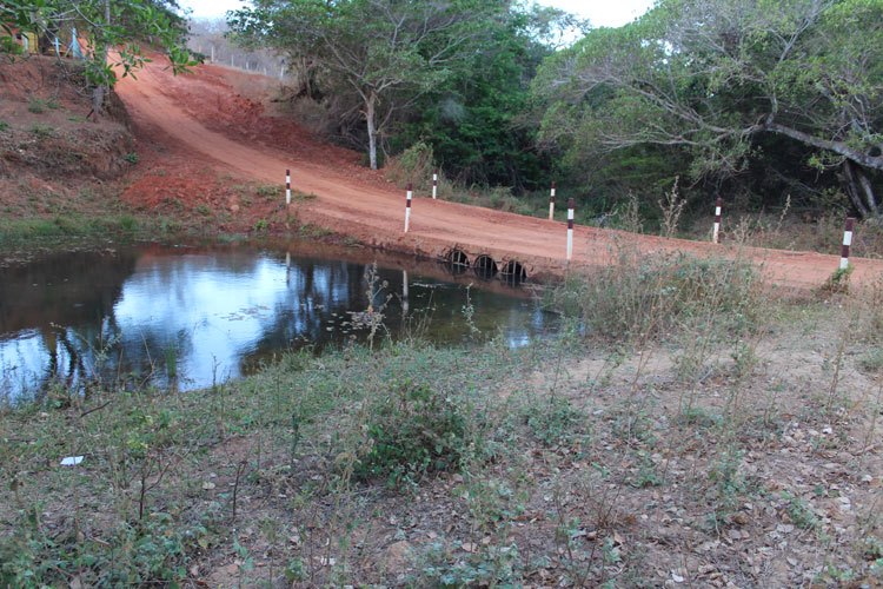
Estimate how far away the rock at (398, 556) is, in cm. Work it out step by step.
Opposite edges: (398, 540), (398, 572)
Physical span: about 14.1 cm
Apparent span = 572 - 540 = 32 px
Focal length: about 660 px
Distance from the camera = focal length * physical span / apparent span = 660 * 14.1 / 32 = 290.8 cm
